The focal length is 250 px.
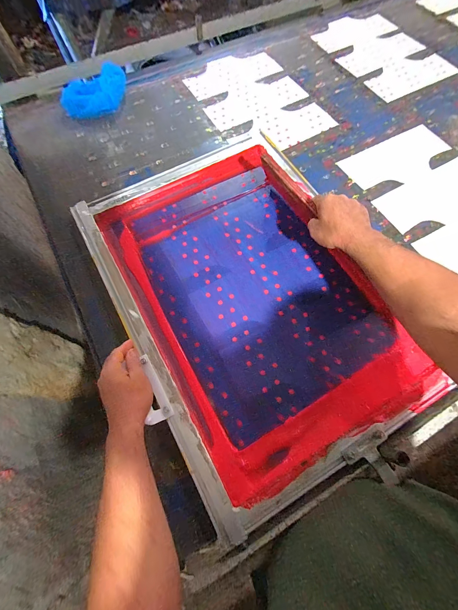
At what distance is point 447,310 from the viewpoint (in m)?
0.312

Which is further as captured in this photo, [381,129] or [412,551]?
[381,129]

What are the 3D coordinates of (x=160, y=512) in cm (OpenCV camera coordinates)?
(-9.5, 28.9, 34.0)

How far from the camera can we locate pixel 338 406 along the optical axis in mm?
458

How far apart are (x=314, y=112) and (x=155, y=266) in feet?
2.239

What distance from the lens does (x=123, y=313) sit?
51.1 cm

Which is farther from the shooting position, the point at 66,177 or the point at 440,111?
the point at 440,111

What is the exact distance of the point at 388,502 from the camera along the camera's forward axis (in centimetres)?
36.5

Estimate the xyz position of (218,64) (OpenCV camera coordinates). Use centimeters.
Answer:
(-3.6, -81.5, 89.0)

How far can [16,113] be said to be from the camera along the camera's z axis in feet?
2.658

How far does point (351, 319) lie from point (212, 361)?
0.305 metres

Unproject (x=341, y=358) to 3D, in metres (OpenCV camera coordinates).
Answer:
(0.225, 0.109, 0.498)

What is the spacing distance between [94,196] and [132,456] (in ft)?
2.011

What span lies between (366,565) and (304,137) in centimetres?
94.2

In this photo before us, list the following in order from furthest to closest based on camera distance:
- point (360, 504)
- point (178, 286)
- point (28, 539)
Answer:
1. point (28, 539)
2. point (178, 286)
3. point (360, 504)

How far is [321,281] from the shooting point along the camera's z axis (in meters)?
0.562

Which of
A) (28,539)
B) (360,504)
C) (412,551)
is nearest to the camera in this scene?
(412,551)

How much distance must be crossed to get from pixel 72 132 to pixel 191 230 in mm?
505

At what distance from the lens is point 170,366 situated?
486 mm

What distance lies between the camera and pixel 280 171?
0.532 metres

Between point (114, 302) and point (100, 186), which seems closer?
point (114, 302)

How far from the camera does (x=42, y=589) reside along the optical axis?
66.8 cm

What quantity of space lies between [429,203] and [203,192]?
59.6cm
